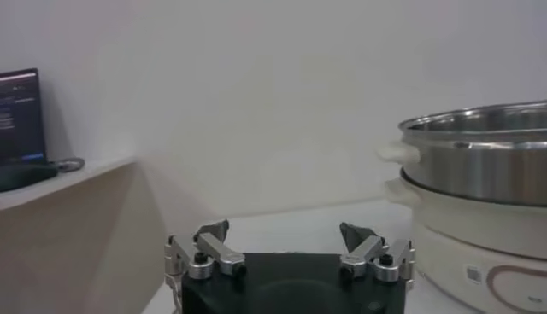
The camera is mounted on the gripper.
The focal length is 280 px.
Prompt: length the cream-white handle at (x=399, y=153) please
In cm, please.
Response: About 5.6 centimetres, I think.

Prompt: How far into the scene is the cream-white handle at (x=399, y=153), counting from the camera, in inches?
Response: Around 14.4 inches.

